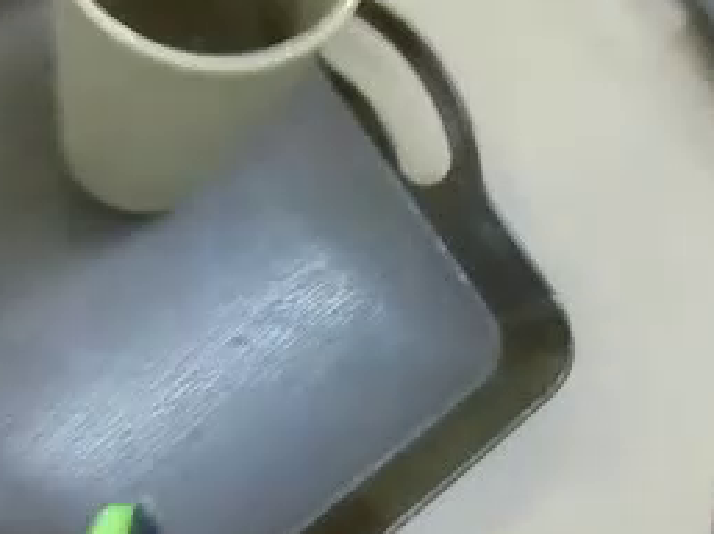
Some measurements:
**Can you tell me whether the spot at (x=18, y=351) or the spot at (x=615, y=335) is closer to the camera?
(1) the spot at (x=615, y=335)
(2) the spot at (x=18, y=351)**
2

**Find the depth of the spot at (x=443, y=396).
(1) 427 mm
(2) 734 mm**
1

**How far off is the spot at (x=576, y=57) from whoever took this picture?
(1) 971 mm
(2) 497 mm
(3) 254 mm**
2

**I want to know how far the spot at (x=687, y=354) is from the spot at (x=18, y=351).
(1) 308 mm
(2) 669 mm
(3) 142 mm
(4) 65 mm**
1

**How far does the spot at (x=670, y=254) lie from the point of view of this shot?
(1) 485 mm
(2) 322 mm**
1

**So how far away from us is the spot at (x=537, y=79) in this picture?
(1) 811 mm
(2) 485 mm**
2

